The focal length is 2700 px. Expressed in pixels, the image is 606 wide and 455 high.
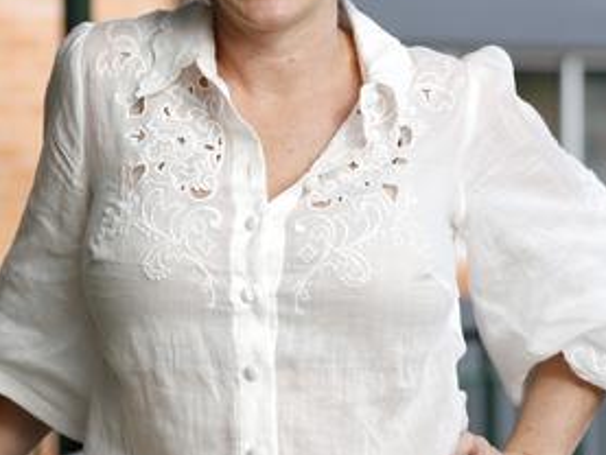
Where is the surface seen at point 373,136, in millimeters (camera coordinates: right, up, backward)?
(62, 81, -2404)

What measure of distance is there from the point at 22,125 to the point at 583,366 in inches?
268

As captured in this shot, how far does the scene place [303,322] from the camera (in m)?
2.32

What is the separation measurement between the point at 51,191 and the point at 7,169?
267 inches

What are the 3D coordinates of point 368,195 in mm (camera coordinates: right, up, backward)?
(57, 28, -2368)

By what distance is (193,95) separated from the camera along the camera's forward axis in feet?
7.96

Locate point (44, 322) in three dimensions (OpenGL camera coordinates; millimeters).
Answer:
(-239, -88, -2503)

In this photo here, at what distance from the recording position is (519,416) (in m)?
2.64

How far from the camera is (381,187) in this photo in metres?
2.38

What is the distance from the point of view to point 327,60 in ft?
8.06

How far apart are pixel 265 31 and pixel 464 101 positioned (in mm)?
198

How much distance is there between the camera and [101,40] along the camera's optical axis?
247 centimetres

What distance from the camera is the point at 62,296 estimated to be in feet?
8.20

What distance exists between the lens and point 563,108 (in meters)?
11.9

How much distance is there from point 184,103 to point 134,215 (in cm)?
12

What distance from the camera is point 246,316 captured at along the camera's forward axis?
7.59 ft

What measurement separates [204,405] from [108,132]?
0.91 ft
